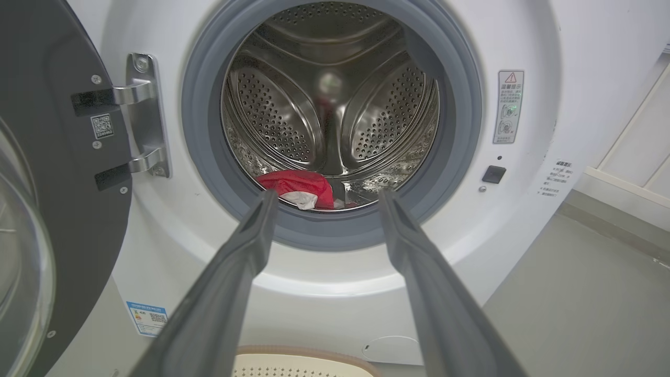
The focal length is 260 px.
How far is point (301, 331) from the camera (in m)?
0.470
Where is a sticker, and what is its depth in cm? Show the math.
Position in the image: (510, 77)
Edges: (505, 143), (511, 70)
Size in the image = sqrt((511 - 505)**2 + (143 - 70)**2) = 73 px
Real size ~ 8.2 cm
Depth = focal length * real size / size in the image = 260 * 8.2 / 73 = 29.2 cm
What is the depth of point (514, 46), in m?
0.250
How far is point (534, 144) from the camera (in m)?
0.295
